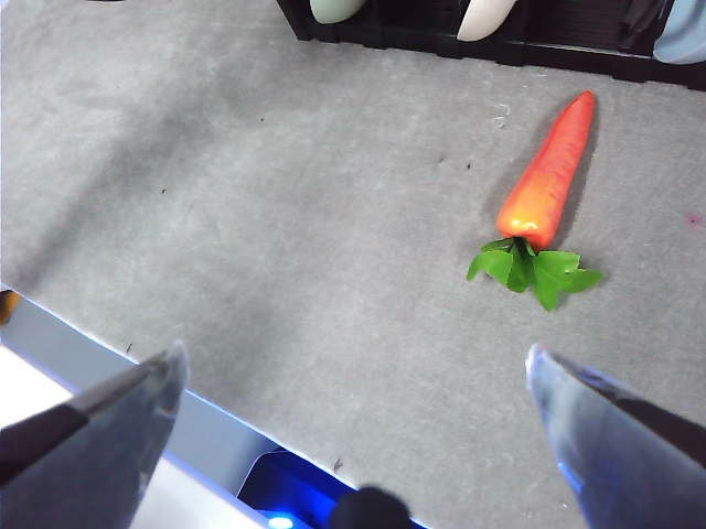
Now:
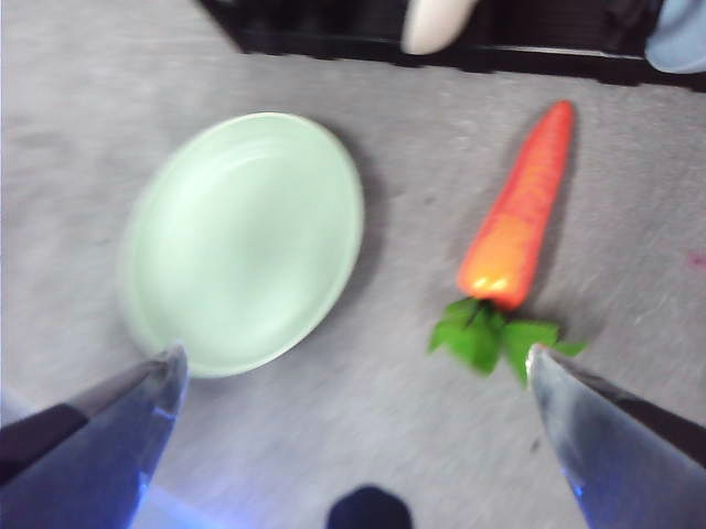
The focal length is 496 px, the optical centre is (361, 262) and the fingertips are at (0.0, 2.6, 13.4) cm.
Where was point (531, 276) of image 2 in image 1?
[557, 223]
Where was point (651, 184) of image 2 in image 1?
[657, 160]
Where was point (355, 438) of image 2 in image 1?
[395, 354]
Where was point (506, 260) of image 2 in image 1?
[539, 206]
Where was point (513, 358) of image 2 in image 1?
[539, 288]
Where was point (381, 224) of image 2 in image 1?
[425, 184]
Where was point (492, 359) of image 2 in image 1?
[523, 285]
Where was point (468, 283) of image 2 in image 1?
[506, 222]
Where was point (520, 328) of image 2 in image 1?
[549, 257]
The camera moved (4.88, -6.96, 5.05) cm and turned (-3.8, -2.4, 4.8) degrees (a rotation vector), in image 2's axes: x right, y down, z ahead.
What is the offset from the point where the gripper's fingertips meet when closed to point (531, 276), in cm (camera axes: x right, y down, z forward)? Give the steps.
Same point in image 1: (557, 223)
Lens distortion: small
Corrected for the turn = (557, 223) rotated by (3.8, 2.4, -4.8) degrees = (578, 171)
Disparity in y = 171 - 276 = -105 px
Pixels from centre = 171 - 262 = -91 px
Depth = (focal length * move down - pixels from centre * move ahead) / disparity = (496 * (-6.96) - (-91) * 5.05) / (-105) = (-3452.16 - (-459.55)) / (-105) = -2992.61 / (-105) = 28.5 cm
Right of the camera = (x - centre x) * depth / focal length = (531 - 361) * 28.5 / 496 = 9.8 cm
Down from the camera = (y - centre y) * depth / focal length = (276 - 262) * 28.5 / 496 = 0.8 cm
From the fingertips = (right, down, depth) - fingertips = (9.8, 0.8, 28.5) - (0.0, 2.6, 13.4) = (9.8, -1.8, 15.1) cm
Between the fingers? no
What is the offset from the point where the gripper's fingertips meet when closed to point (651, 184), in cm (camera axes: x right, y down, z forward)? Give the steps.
Same point in image 1: (657, 160)
Lens distortion: small
Corrected for the turn = (657, 160) rotated by (3.8, 2.4, -4.8) degrees = (680, 95)
Disparity in y = 95 - 184 = -89 px
Pixels from centre = 95 - 262 = -167 px
Depth = (focal length * move down - pixels from centre * move ahead) / disparity = (496 * (-6.96) - (-167) * 5.05) / (-89) = (-3452.16 - (-843.35)) / (-89) = -2608.81 / (-89) = 29.3 cm
Right of the camera = (x - centre x) * depth / focal length = (651 - 361) * 29.3 / 496 = 17.1 cm
Down from the camera = (y - centre y) * depth / focal length = (184 - 262) * 29.3 / 496 = -4.6 cm
From the fingertips = (right, down, depth) - fingertips = (17.1, -4.6, 29.3) - (0.0, 2.6, 13.4) = (17.1, -7.2, 15.9) cm
Between the fingers? no
